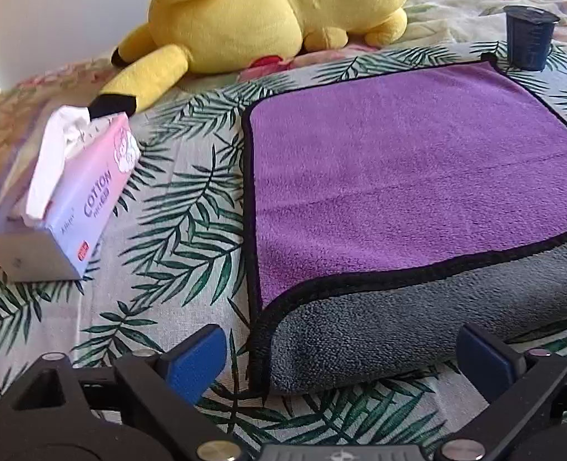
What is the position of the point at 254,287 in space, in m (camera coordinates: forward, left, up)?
(0.241, 0.017, -0.033)

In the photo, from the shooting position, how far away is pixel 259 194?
298mm

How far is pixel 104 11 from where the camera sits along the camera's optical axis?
1.337 meters

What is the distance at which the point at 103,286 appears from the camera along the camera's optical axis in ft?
0.903

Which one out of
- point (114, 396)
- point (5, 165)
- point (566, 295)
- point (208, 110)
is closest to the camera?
point (114, 396)

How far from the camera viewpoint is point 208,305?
0.786 feet

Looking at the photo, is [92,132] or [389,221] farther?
[92,132]

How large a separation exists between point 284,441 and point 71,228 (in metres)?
0.206

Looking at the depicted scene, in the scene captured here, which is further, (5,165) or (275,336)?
(5,165)

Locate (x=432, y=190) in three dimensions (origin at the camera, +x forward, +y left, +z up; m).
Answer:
(0.269, -0.101, 0.028)

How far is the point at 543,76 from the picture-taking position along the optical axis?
37.5 cm

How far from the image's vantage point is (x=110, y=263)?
0.290 meters

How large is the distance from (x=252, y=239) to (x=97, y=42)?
1565 millimetres

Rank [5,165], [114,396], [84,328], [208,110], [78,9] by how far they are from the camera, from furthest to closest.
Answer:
1. [78,9]
2. [5,165]
3. [208,110]
4. [84,328]
5. [114,396]

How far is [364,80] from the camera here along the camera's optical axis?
407 millimetres

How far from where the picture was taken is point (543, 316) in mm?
172

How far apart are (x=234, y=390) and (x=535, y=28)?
1.465ft

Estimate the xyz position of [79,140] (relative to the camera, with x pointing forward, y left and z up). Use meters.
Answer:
(0.322, 0.178, 0.076)

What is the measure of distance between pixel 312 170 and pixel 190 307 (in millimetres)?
137

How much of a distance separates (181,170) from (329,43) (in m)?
0.318

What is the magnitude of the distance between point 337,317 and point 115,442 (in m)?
0.132

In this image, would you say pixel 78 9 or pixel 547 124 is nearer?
pixel 547 124

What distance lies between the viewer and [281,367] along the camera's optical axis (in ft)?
0.576
